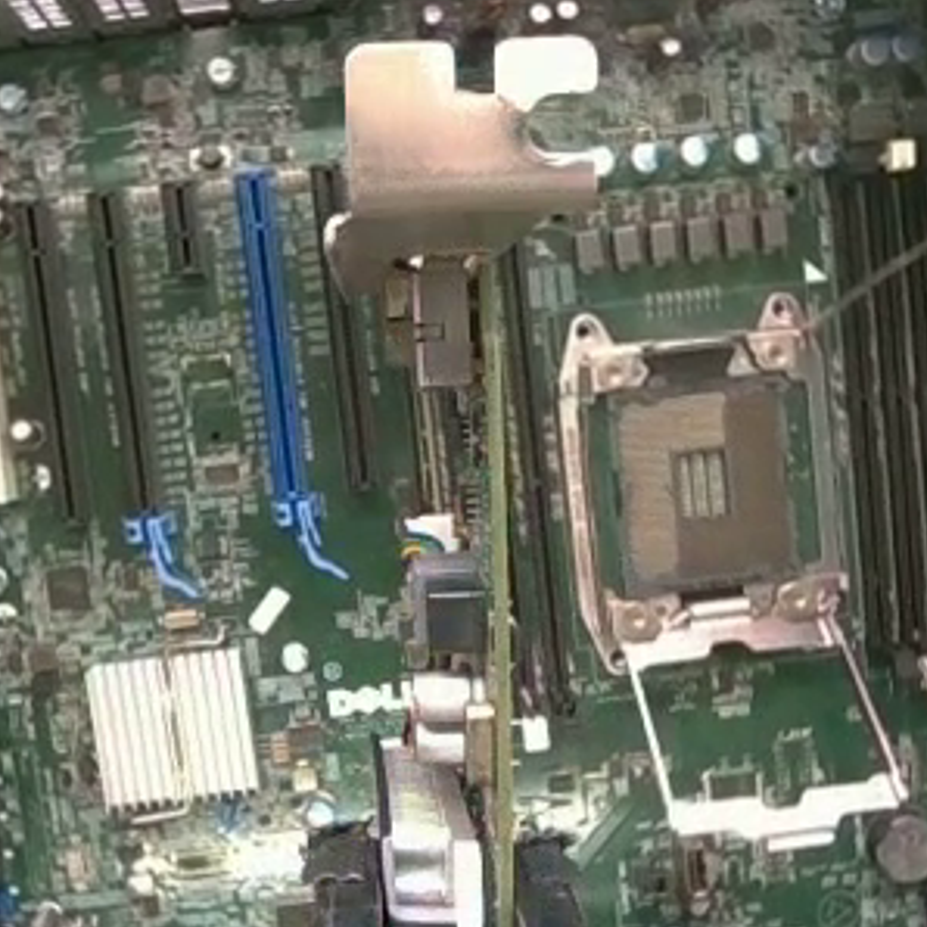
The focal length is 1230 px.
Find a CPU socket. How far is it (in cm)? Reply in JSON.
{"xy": [698, 443], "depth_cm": 34.7}
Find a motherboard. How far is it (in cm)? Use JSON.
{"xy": [194, 489], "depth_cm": 34.5}
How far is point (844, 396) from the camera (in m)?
0.348
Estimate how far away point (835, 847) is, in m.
0.360
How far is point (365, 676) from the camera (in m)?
0.351
